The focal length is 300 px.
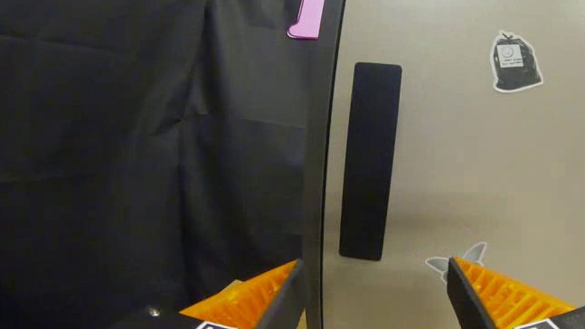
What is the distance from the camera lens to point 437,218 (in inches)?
7.17

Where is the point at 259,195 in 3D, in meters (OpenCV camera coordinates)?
(-0.111, 0.114, 0.948)

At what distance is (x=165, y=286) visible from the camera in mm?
919

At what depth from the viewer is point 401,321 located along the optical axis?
20.8 centimetres

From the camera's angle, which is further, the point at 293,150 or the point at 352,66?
the point at 293,150

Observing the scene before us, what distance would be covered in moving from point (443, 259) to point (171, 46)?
102.3 centimetres

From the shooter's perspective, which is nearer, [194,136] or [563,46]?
[563,46]

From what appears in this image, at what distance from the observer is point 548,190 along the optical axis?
0.490 feet

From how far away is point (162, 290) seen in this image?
2.960ft

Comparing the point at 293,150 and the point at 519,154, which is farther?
the point at 293,150

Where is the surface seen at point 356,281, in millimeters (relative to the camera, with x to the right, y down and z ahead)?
(43, 105, 212)

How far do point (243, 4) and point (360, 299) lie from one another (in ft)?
3.730

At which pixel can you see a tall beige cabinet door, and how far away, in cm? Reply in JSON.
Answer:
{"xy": [521, 162], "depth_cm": 15.4}

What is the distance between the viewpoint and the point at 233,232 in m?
0.979

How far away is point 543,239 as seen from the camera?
0.510 ft

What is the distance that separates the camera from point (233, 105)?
3.114 feet

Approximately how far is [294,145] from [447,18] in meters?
0.767

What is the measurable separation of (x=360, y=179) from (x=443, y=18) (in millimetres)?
139
